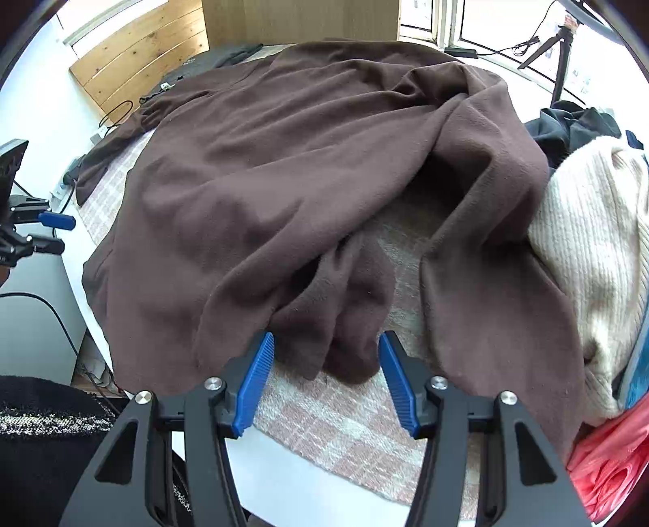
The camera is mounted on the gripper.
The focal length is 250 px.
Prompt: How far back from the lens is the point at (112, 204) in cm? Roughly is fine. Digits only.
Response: 25

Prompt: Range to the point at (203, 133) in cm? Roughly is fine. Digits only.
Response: 24

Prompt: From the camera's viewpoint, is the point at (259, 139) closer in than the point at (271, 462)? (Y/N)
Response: N.

